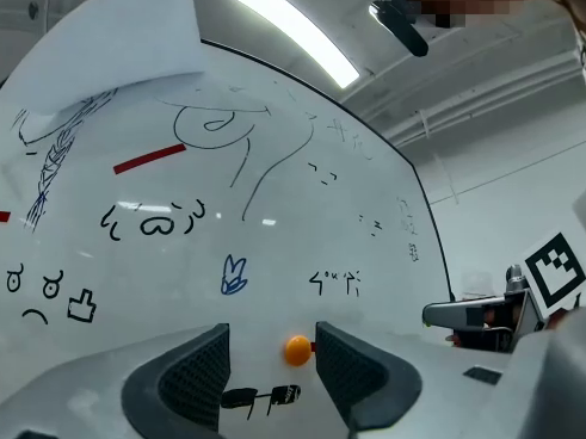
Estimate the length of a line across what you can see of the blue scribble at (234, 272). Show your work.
True span ≈ 3.0 cm
Edge pixels: (232, 293), (236, 261)
Apparent span = √((236 − 232)² + (293 − 261)²) = 32 px
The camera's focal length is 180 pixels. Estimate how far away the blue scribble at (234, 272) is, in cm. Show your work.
Distance = focal length × true span ÷ apparent span = 180 × 3.0 ÷ 32 = 16.9 cm
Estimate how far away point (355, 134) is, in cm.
41.4
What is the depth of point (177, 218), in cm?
15.6
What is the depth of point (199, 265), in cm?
15.3
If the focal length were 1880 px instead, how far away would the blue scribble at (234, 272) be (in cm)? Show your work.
Distance = focal length × true span ÷ apparent span = 1880 × 3.0 ÷ 32 = 176.2 cm
